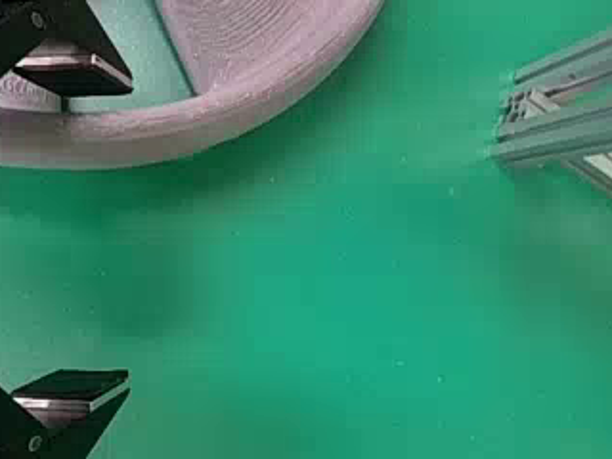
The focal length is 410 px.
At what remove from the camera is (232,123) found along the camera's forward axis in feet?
0.50

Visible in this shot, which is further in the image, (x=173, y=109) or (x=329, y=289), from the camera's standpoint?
(x=329, y=289)

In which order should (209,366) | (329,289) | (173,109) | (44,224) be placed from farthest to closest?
1. (329,289)
2. (209,366)
3. (44,224)
4. (173,109)

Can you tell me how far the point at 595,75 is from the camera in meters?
0.21

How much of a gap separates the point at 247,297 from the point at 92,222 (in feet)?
0.24

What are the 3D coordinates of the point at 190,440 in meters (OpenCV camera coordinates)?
(-0.052, 0.095, 0.185)

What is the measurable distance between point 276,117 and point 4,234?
0.12 m

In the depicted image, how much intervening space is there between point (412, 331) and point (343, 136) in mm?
113

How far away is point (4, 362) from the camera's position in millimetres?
162

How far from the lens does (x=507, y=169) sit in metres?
0.25

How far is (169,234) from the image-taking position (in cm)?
18.3

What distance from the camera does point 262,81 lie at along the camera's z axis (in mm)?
152

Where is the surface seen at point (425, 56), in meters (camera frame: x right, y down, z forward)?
(0.068, -0.098, 0.232)

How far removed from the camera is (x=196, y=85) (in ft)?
0.57

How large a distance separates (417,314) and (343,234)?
64mm

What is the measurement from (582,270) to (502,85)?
0.456ft

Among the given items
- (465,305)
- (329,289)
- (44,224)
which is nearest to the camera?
(44,224)

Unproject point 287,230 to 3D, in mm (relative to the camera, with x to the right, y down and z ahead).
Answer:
(-9, 0, 202)

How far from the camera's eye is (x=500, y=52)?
250mm

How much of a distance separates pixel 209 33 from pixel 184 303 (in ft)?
0.38

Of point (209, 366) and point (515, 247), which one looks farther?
point (515, 247)

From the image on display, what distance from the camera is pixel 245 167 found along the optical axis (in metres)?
0.20

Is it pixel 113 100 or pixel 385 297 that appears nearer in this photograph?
pixel 113 100
